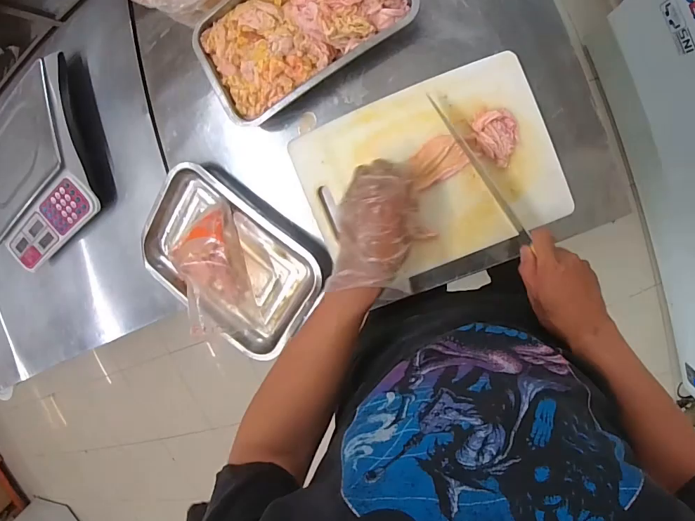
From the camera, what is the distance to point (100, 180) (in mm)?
695

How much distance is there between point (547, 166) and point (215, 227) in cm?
48.1

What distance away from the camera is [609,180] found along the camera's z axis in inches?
20.30

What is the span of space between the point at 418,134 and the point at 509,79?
149 mm

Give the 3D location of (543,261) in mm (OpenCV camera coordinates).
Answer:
(230, 2, 472)

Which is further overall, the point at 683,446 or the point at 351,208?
the point at 351,208

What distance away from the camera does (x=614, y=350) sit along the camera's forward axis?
1.324ft

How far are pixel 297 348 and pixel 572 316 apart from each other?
0.306m

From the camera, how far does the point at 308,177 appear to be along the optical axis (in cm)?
62.5

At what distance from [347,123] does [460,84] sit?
0.165 meters

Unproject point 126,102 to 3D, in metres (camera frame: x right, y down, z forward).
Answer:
(-0.419, -0.273, 0.678)

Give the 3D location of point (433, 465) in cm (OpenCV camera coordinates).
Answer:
(5.1, 13.8, 26.2)

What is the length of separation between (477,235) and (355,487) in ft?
1.308

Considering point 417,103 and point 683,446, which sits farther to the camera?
point 417,103

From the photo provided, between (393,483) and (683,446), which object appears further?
(683,446)

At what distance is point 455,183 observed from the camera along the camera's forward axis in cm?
56.5

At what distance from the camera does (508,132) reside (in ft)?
1.727

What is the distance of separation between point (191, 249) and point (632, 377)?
0.615m

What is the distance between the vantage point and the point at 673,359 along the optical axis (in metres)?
1.313

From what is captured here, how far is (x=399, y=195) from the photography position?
49.9cm

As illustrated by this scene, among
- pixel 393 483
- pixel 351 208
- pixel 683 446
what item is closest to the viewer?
pixel 393 483

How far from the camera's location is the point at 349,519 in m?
0.235

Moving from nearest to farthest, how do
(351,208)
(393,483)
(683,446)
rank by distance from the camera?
(393,483)
(683,446)
(351,208)
